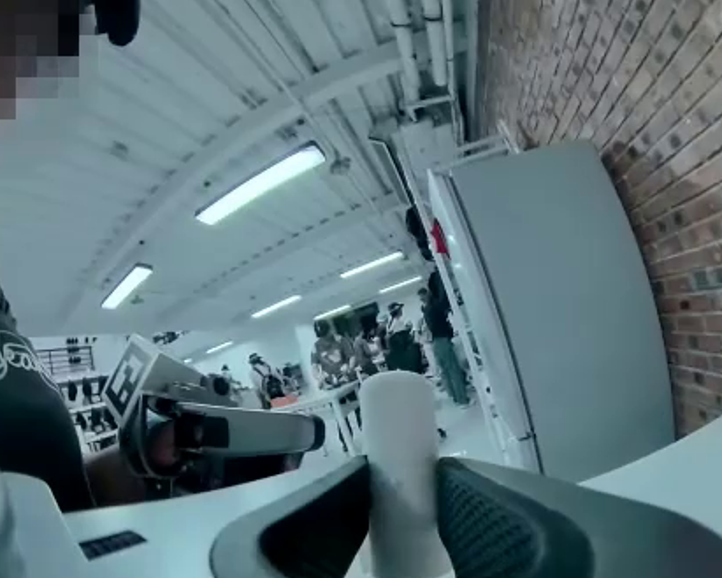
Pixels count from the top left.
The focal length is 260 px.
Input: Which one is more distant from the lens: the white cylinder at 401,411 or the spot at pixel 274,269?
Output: the spot at pixel 274,269
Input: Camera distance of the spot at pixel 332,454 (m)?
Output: Roughly 2.693m from the viewpoint.
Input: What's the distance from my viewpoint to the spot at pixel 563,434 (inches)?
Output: The depth is 22.4in.
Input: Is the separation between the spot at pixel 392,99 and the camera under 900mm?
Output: No.
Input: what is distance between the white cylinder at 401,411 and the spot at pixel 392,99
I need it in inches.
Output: About 102.9in apart.
